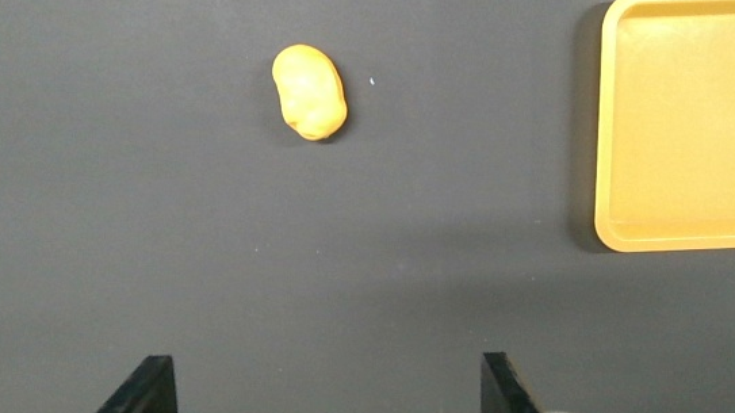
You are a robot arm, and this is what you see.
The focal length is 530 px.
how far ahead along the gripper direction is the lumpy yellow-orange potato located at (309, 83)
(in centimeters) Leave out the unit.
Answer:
34.2
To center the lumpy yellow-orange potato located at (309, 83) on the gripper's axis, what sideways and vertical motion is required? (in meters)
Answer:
left 0.041; up 0.133
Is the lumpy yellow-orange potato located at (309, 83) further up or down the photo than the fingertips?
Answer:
up
